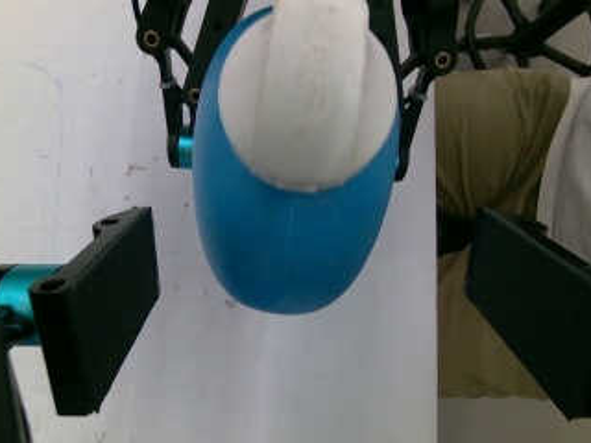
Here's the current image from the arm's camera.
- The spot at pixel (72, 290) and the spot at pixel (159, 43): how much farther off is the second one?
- About 6.7 cm.
